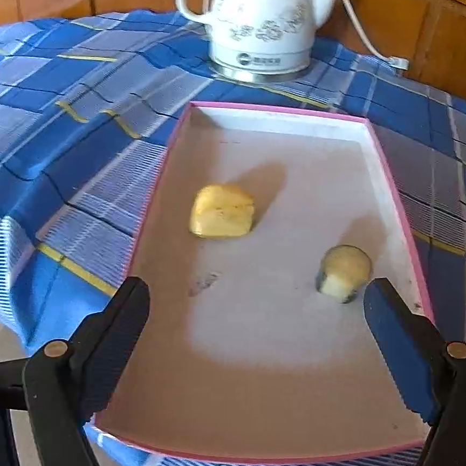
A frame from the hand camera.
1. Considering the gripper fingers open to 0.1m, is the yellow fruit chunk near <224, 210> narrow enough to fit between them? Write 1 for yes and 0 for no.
1
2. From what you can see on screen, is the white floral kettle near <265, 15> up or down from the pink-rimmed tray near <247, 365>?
up
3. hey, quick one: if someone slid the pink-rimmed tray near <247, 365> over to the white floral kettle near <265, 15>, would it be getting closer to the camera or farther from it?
farther
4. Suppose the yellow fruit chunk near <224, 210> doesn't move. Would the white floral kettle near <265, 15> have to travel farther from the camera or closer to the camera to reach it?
closer
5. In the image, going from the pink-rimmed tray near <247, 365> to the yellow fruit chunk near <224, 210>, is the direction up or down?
up
